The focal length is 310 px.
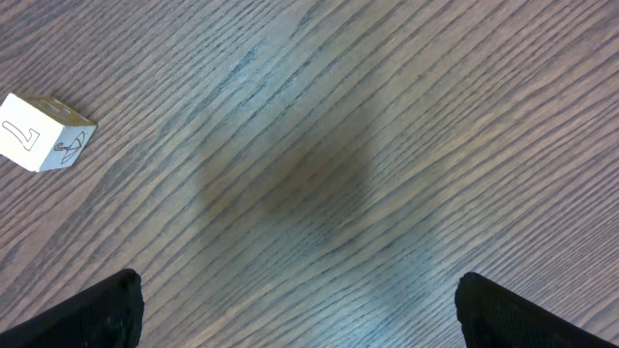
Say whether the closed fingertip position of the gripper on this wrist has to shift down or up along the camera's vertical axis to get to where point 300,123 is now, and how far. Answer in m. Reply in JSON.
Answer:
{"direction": "up", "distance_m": 0.065}

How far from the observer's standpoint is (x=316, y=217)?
0.204 meters

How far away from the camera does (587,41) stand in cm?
19.5

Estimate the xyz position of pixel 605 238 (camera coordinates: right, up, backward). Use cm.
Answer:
(20.8, -4.6, -21.6)

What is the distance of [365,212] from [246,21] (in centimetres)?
13.8

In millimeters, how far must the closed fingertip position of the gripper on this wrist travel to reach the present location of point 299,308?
132

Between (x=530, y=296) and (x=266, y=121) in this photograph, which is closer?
(x=266, y=121)

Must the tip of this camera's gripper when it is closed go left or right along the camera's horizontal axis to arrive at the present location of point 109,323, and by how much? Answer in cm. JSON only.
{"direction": "left", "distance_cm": 5.0}

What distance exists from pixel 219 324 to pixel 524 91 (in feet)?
0.828

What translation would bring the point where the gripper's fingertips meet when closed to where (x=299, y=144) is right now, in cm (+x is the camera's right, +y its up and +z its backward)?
(-0.4, 5.2, -10.2)

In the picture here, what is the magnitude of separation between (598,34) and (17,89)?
0.354 meters

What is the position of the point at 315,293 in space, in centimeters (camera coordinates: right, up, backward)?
(0.6, -8.2, -21.2)

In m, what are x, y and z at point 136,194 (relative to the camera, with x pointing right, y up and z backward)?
(-0.107, -0.014, -0.196)

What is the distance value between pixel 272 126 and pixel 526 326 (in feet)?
0.516

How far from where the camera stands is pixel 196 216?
200 mm

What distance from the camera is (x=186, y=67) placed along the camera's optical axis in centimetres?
18.6

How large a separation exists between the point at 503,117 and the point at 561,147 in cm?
4.6

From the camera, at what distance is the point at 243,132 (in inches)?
7.62

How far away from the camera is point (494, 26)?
191mm

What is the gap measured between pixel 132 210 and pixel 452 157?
0.207m

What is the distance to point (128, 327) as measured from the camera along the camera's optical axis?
0.088 metres

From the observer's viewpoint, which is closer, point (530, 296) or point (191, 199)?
point (191, 199)

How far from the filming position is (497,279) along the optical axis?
0.714ft

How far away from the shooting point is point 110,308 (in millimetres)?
80
